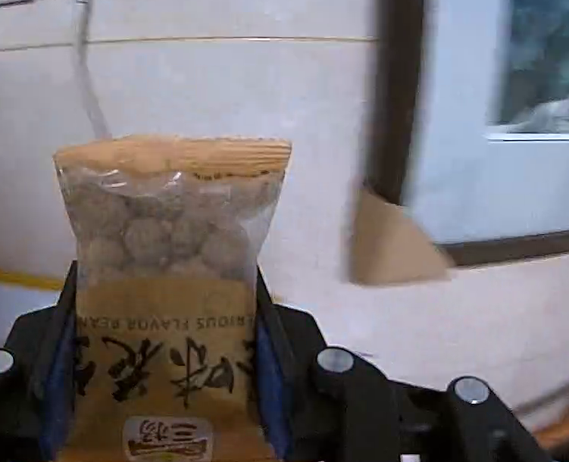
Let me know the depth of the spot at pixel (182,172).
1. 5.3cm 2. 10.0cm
2
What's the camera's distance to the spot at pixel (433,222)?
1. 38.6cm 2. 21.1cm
1
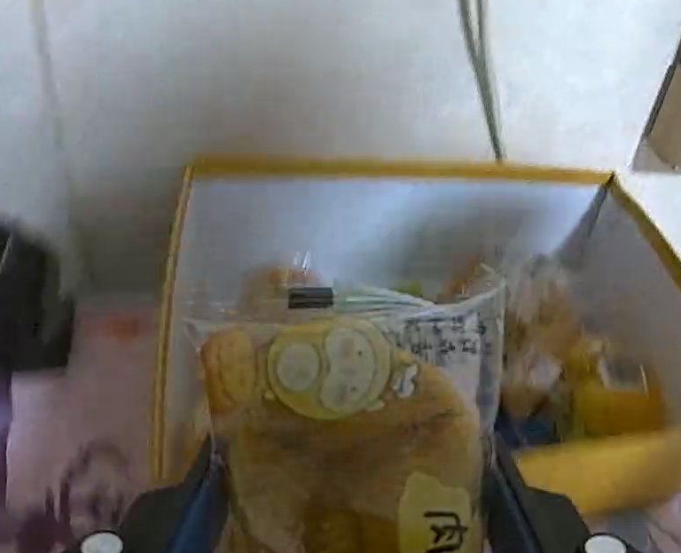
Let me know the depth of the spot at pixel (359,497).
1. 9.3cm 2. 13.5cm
1
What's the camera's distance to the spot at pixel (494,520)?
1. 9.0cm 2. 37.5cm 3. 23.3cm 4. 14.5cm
1
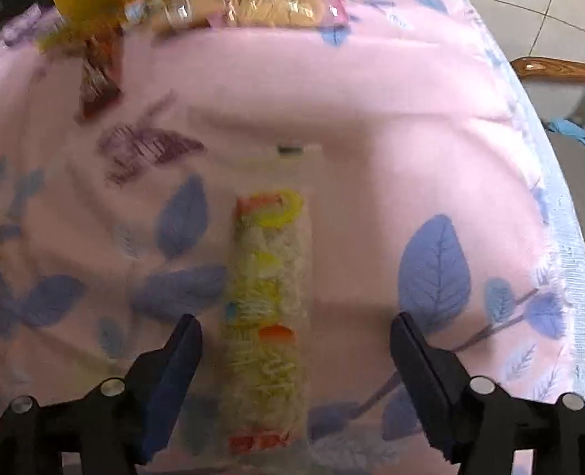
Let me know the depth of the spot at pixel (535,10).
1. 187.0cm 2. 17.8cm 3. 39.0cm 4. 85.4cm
3
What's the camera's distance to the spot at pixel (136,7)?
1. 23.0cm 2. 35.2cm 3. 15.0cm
1
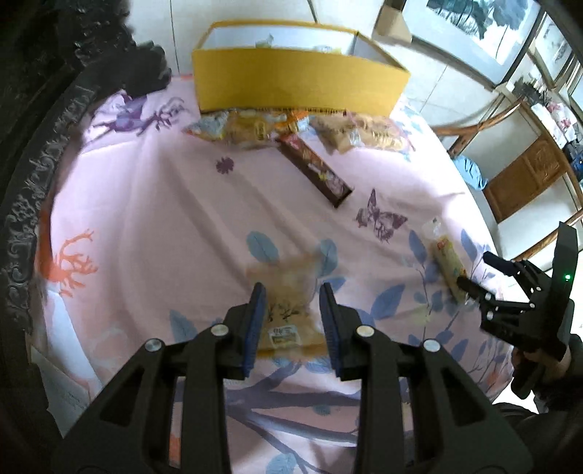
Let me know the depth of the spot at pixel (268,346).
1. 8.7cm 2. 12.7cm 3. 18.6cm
3
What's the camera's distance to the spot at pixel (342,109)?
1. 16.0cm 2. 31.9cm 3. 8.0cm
2
